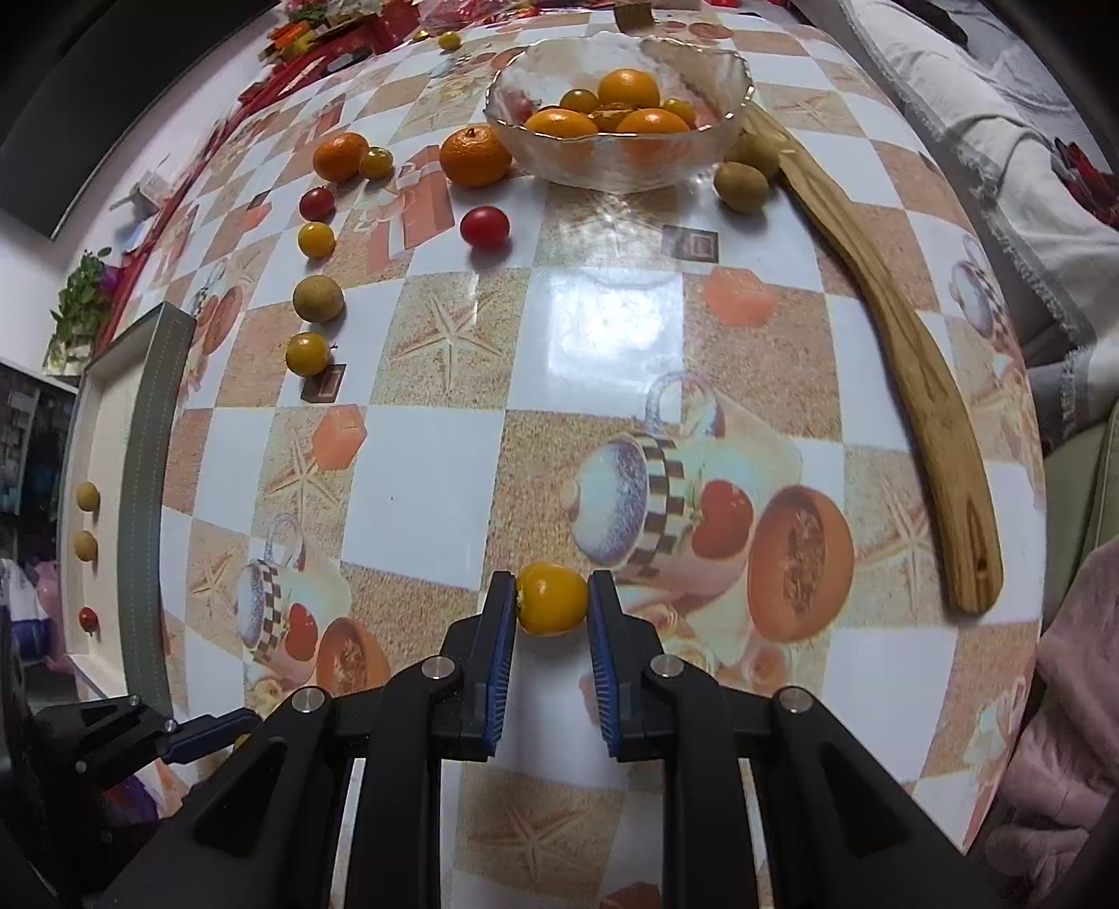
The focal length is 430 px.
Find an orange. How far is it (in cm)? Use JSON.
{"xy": [472, 156], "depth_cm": 16.2}
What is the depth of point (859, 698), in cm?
10.9
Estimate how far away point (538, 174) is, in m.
0.16
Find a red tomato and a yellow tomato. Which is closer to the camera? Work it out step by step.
Red tomato: at (483, 225), depth ≈ 15.9 cm
Yellow tomato: at (550, 591), depth ≈ 11.5 cm
Depths: 11.5 < 15.9
Closer: yellow tomato
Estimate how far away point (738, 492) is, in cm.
13.4
